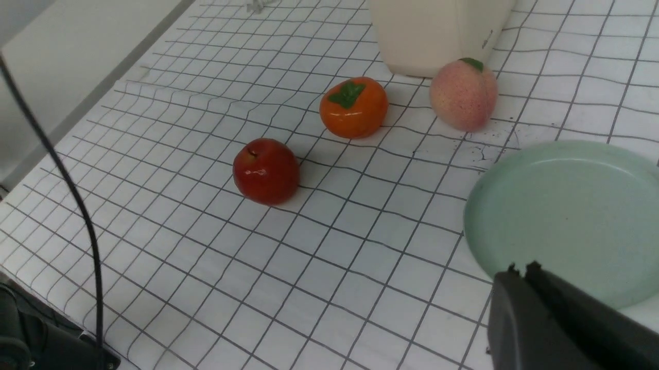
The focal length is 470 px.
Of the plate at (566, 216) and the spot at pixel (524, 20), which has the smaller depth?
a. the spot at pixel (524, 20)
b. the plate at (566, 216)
b

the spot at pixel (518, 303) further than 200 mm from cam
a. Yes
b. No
b

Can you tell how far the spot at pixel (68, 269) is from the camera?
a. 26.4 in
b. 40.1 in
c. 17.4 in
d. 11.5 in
a

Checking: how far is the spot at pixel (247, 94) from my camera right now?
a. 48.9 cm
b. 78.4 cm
b

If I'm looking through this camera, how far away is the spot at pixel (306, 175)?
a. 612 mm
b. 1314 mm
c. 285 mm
a

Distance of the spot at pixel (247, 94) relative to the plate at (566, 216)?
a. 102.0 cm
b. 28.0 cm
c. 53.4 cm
c

